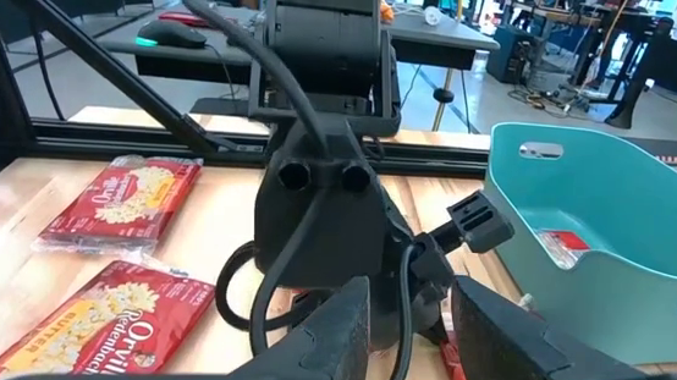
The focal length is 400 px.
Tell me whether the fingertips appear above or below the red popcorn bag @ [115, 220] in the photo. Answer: below
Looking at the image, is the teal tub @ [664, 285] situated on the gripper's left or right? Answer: right
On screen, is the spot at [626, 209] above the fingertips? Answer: yep
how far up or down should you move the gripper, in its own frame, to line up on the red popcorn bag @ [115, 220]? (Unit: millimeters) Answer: down by 79 mm
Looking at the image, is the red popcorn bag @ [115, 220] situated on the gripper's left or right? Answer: left
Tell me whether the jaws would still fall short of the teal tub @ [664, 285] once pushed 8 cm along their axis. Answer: yep
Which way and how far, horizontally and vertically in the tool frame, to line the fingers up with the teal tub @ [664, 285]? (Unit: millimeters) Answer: right by 184 mm, down by 78 mm
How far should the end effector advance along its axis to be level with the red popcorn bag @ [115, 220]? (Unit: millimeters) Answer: approx. 266 mm
